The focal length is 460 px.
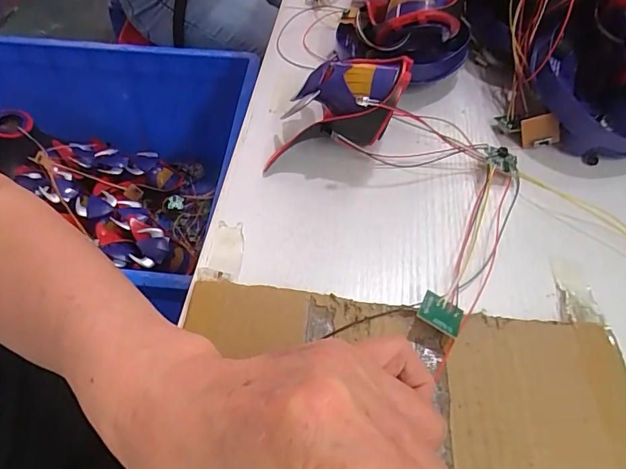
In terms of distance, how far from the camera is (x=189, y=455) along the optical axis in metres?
0.139

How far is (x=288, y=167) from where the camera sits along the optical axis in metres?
0.327

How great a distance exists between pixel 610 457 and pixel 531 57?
0.961ft

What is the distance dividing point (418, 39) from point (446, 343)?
248mm

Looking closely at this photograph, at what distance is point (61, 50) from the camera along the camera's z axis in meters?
0.679

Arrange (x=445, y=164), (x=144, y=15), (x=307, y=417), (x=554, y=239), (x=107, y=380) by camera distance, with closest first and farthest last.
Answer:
(x=307, y=417) < (x=107, y=380) < (x=554, y=239) < (x=445, y=164) < (x=144, y=15)

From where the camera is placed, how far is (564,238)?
0.296m

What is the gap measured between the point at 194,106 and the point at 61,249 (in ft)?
1.849

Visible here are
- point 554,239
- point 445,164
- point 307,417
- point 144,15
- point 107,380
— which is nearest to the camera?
point 307,417

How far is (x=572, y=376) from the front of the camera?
0.235 metres

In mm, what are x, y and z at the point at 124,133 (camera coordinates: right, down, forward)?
(-339, -182, 798)

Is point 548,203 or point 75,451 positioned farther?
point 75,451

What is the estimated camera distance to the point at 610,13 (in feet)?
1.157

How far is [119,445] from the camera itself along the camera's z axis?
0.160 meters

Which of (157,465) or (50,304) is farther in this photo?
(50,304)

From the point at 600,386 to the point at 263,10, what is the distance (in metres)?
0.812

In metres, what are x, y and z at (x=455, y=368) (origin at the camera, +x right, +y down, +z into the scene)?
(0.071, 0.067, 0.233)

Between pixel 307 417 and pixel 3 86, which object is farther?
pixel 3 86

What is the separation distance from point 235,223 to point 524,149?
0.223 m

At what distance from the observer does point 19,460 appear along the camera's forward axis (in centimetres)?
33.0

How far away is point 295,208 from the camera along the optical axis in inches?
11.94

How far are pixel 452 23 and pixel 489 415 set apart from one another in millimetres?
275

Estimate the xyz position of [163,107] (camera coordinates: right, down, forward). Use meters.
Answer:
(-0.252, -0.214, 0.753)
